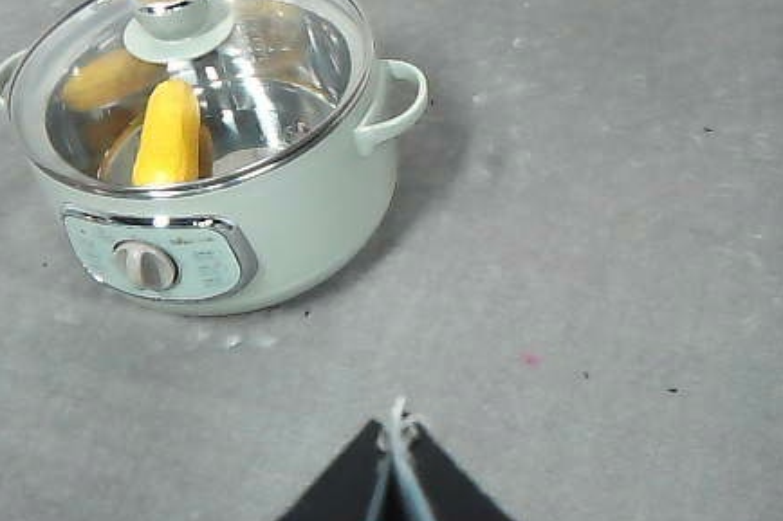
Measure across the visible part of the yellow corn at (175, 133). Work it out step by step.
Real span: about 4.6 cm
Edge pixels: (141, 131), (204, 135)
Apparent span = sqrt((204 - 141)^2 + (135 - 131)^2) = 63 px
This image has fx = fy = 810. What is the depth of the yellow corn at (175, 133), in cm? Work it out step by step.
Depth = focal length * real span / apparent span = 810 * 4.6 / 63 = 59.1 cm
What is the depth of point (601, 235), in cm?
58.4
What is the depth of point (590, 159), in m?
0.632
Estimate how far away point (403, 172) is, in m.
0.644
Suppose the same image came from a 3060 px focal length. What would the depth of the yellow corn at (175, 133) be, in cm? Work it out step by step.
Depth = focal length * real span / apparent span = 3060 * 4.6 / 63 = 223.4 cm
